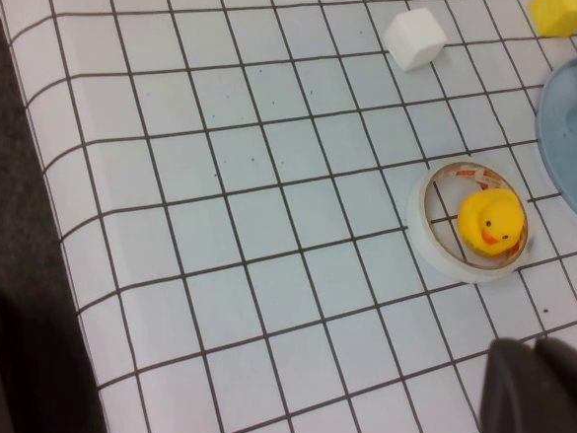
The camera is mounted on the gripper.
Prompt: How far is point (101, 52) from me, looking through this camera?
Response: 36cm

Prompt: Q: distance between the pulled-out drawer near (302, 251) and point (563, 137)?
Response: not in this picture

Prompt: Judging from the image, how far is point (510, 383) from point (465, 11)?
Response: 42cm

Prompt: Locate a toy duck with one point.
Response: (489, 218)

